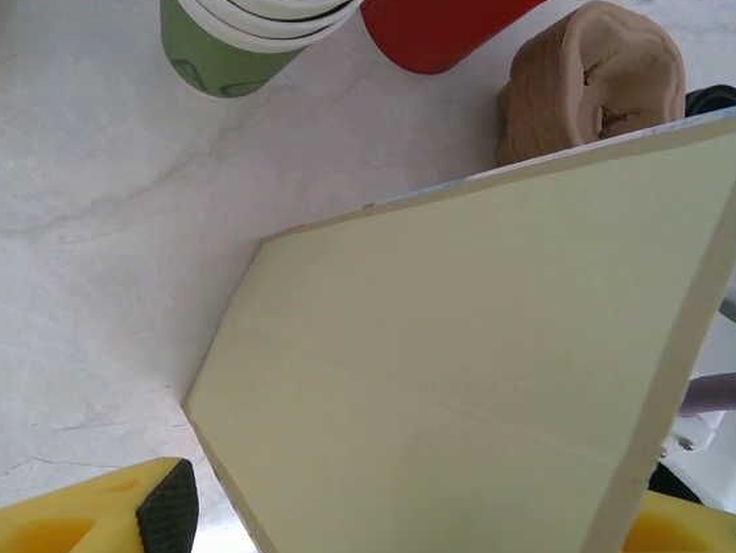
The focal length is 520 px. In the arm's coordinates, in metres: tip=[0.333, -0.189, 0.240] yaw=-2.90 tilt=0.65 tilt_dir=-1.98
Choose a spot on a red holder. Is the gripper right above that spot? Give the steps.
Red holder: at (450, 16)
Where the gripper would land: (175, 368)
Offset right in the picture: about 0.138 m
Offset up in the picture: about 0.197 m
Picture right, in the arm's axes = (cos(yaw), sin(yaw)) = (cos(-2.90), sin(-2.90)) = (-0.971, -0.239)
Picture up, in the arm's axes = (-sin(yaw), cos(yaw)) = (0.239, -0.971)
Move = offset right * picture right + offset up * picture up = 0.138 * (-0.971, -0.239) + 0.197 * (0.239, -0.971) = (-0.087, -0.224) m
New position = tip + move = (0.333, -0.189) + (-0.087, -0.224) = (0.246, -0.413) m
Length of the move = sqrt((-0.087)^2 + (-0.224)^2) = 0.240 m
Lined up (within 0.02 m)? 0.240 >= 0.02, so no
